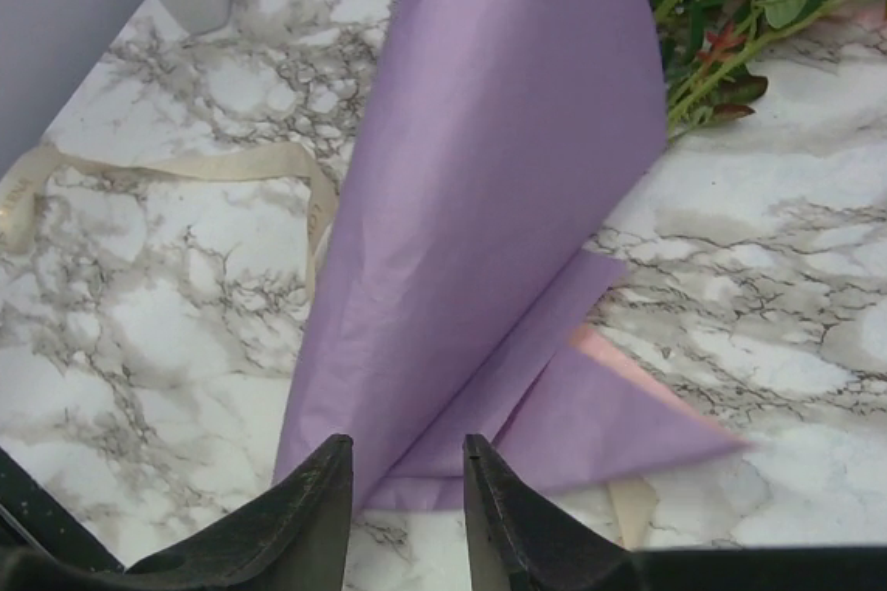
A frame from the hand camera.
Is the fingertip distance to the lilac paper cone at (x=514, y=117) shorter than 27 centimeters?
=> Yes.
